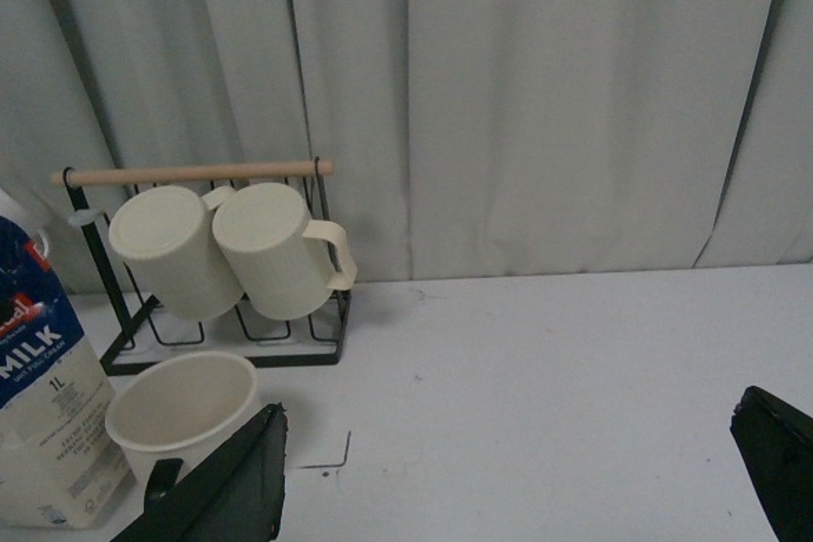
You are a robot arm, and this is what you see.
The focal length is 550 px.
1. In the picture from the camera on the wrist, what's the up/down difference between the cup and the gripper's direction line? (in inches) No need to be exact.
down: 8 inches
2. How far must I push the gripper forward so the fingertips line up with the cup? (in inches) No need to be exact.
9 inches
3. How far apart sideways are the gripper tips and the cup, and in what direction? (in inches) No need to be exact.
left: 8 inches
